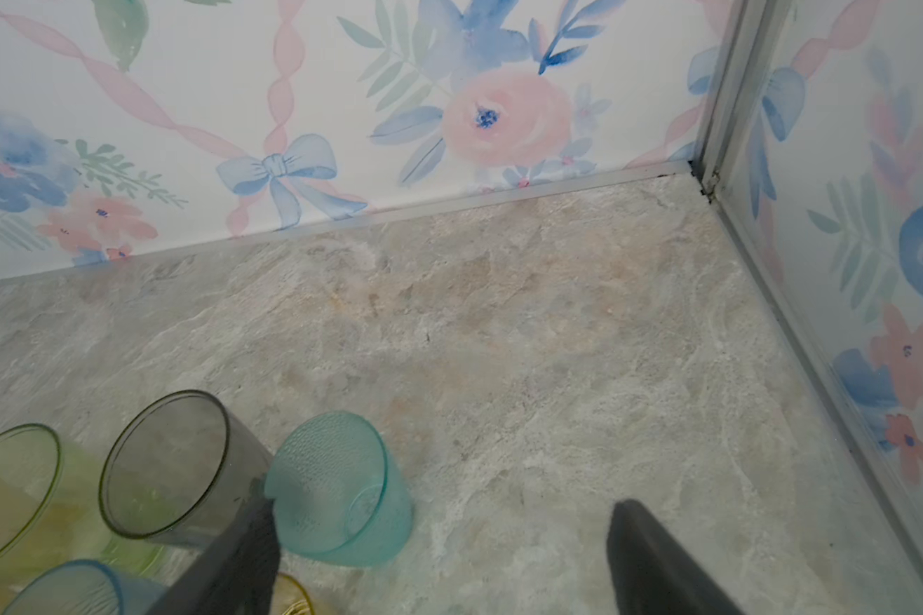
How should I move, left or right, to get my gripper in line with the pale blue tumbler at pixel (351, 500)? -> left
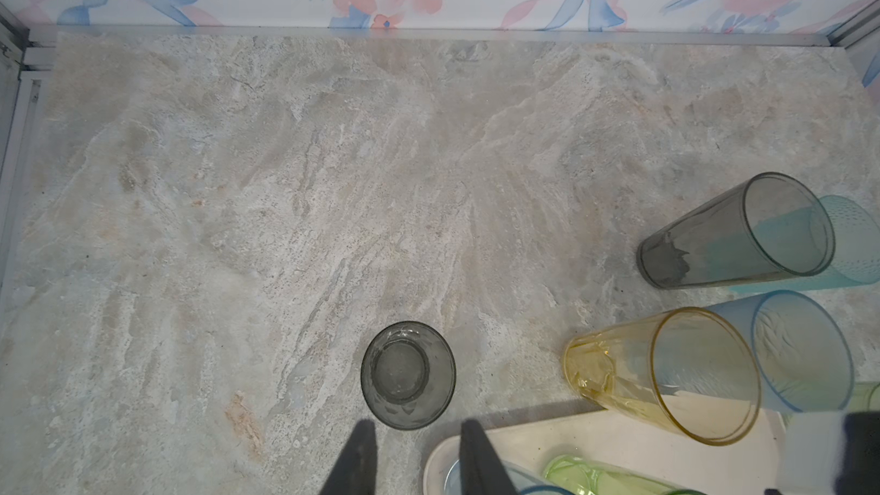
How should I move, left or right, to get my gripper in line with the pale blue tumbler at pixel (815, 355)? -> right
